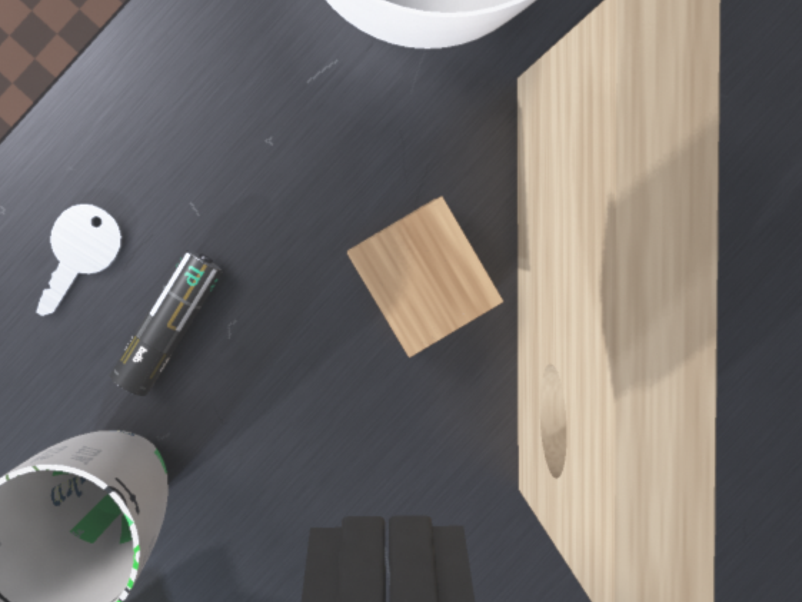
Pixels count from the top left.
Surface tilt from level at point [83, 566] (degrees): 84
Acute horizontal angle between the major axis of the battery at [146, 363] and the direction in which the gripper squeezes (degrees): 57
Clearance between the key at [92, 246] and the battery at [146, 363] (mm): 20
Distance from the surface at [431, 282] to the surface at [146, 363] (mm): 98
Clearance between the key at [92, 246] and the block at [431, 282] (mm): 77
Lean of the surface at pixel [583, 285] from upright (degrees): 0
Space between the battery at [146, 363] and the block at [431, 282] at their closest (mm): 43
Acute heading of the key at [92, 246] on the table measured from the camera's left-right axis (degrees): 78
